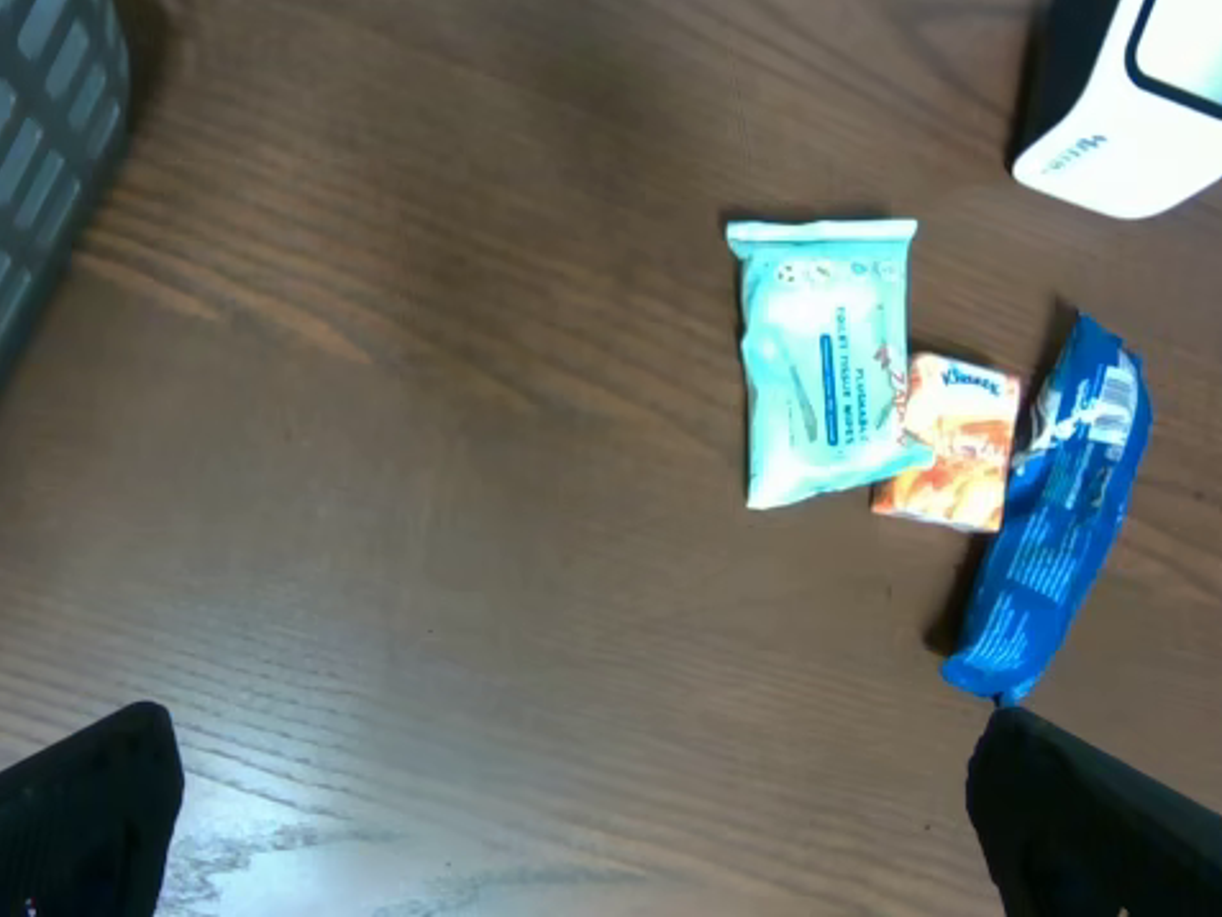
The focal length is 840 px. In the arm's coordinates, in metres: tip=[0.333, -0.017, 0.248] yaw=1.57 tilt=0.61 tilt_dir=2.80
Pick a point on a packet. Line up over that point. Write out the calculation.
Packet: at (823, 267)
Where the gripper would land: (424, 608)
Error right in the picture ~ 0.169 m
Error up in the picture ~ 0.149 m
Picture right, in the arm's axes = (cos(yaw), sin(yaw)) = (cos(1.57), sin(1.57)) = (0.001, 1.000)
Picture up, in the arm's axes = (-sin(yaw), cos(yaw)) = (-1.000, 0.001)
Move = error right * picture right + error up * picture up = 0.169 * (0.001, 1.000) + 0.149 * (-1.000, 0.001) = (-0.149, 0.169) m
Goal = tip + move = (0.333, -0.017) + (-0.149, 0.169) = (0.184, 0.152) m
Length of the move = sqrt((-0.149)**2 + 0.169**2) = 0.225 m
Already lined up (within 0.02 m)? 0.225 >= 0.02, so no
